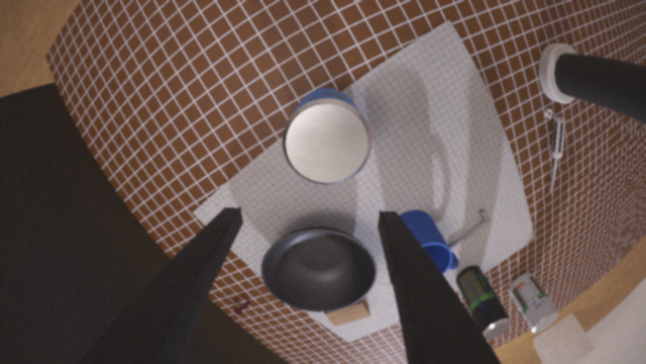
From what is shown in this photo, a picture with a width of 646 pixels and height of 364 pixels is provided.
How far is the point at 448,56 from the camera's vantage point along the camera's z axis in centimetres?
27.5

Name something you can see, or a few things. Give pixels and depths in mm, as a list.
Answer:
- nut [548,114]: 297 mm
- screwdriver [557,143]: 298 mm
- hex key [471,231]: 374 mm
- bowl [319,269]: 407 mm
- bolt [241,307]: 448 mm
- can [326,138]: 210 mm

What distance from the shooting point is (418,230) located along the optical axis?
0.322m

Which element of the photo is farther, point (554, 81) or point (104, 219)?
point (104, 219)

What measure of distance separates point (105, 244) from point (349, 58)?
0.525 metres

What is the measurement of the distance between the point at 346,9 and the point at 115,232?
1.820 ft

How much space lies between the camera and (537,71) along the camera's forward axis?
0.273 meters

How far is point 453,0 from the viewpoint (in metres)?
0.246

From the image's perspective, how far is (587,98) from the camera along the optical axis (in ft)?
0.683

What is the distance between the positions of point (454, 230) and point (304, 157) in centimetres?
29.1

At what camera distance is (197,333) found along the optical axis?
0.487 metres

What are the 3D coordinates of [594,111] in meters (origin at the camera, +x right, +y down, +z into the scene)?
(0.479, -0.124, 0.287)

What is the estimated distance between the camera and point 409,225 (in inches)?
13.25

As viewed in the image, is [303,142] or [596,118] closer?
[303,142]

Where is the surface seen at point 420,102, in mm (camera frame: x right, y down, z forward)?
(119, -96, 302)

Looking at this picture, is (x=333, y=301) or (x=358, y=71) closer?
(x=358, y=71)

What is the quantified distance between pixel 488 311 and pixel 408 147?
278mm

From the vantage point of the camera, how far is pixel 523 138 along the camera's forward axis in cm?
31.6
